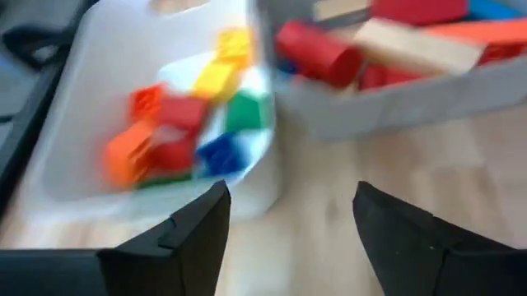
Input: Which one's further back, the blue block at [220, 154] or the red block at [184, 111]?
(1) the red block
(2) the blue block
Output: 1
